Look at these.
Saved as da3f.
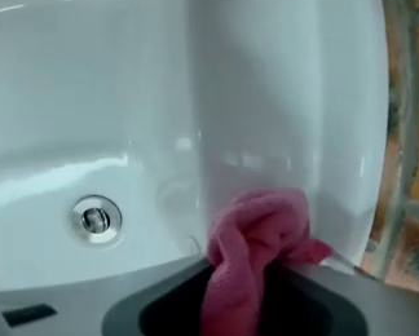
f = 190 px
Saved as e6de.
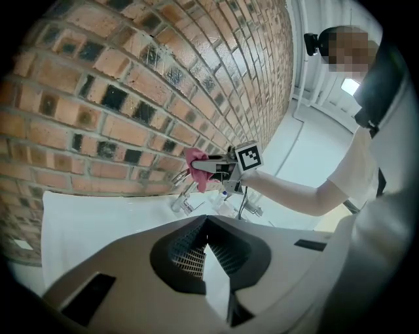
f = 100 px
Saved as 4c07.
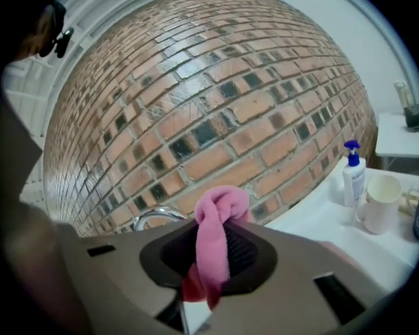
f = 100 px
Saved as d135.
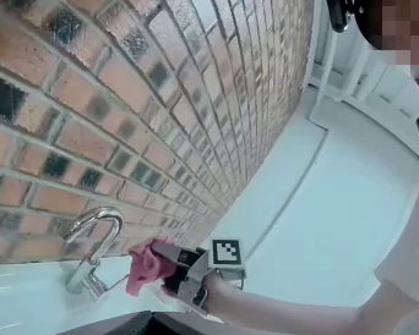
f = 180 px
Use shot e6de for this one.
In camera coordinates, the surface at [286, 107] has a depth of 1149 millimeters.
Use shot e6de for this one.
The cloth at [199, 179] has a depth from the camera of 289 millimeters.
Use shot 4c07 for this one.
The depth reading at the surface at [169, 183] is 247 millimeters.
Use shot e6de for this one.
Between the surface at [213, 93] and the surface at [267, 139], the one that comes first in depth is the surface at [213, 93].
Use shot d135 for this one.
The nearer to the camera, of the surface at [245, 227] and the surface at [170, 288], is the surface at [170, 288].
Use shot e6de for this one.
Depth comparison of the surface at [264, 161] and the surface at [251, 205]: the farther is the surface at [264, 161].
